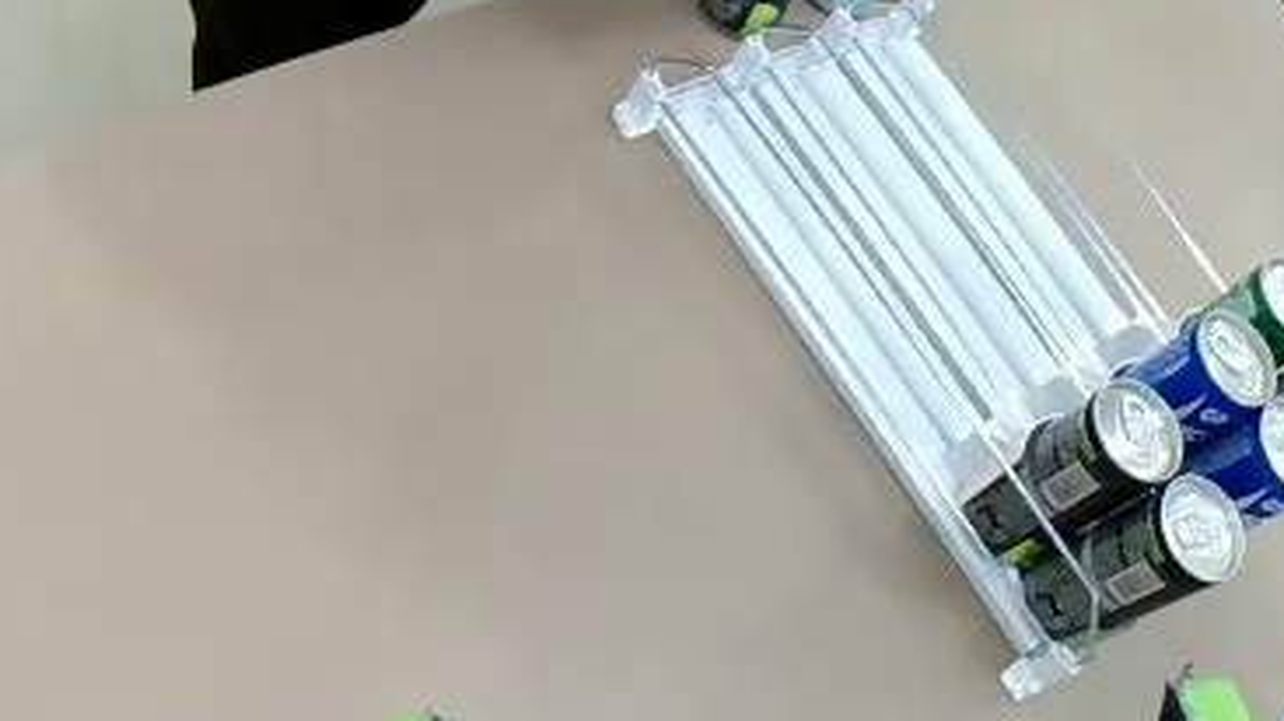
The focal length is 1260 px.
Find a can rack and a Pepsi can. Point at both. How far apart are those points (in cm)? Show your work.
Can rack: pixel (946, 278), depth ~ 72.3 cm
Pepsi can: pixel (1212, 372), depth ~ 57.7 cm
Offset across the image ~ 12.2 cm
Depth offset = 72.3 - 57.7 = 14.6 cm
Total distance = sqrt(offset across the image**2 + depth offset**2) = sqrt(12.2**2 + 14.6**2) = 19.0 cm
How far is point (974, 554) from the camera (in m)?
0.65
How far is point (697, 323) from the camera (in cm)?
64.7
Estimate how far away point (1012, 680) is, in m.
0.63
